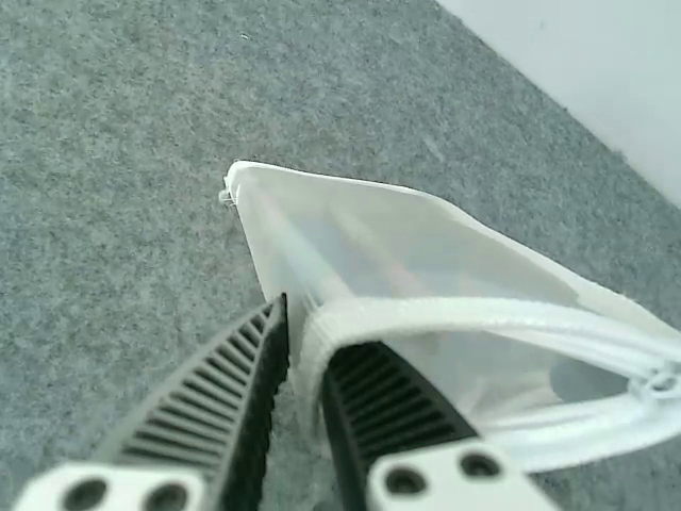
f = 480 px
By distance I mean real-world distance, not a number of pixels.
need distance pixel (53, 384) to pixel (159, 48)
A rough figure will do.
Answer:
Looks like 191 millimeters.
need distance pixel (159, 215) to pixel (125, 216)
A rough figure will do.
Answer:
Looks like 16 millimeters.
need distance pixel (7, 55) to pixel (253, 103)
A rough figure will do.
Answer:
Looks like 128 millimeters.
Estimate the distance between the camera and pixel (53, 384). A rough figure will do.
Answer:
222 millimeters.
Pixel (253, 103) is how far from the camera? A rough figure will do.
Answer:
Its depth is about 289 millimeters.
